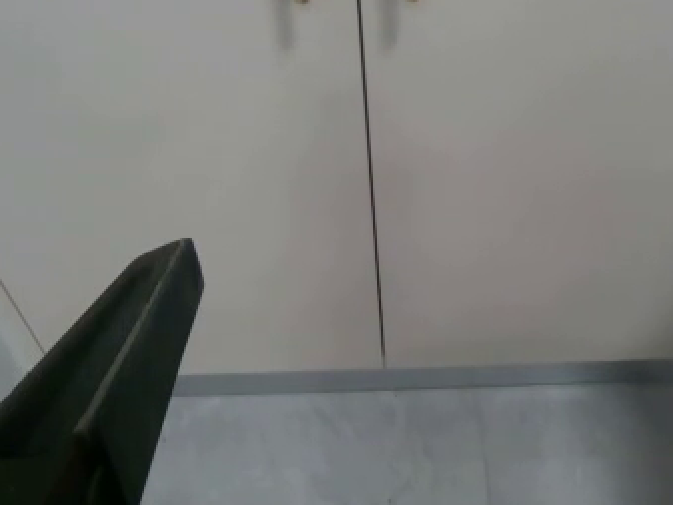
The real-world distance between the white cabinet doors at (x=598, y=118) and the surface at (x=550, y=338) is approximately 0.31 m.
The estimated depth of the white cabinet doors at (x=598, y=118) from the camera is 0.57 m.
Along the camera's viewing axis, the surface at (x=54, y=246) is 0.71 m out.
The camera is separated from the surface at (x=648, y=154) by 0.60 m.
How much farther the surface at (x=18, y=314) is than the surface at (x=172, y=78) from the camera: 0.21 m.
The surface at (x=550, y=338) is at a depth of 0.78 m.
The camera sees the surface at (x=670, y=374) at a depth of 0.90 m.
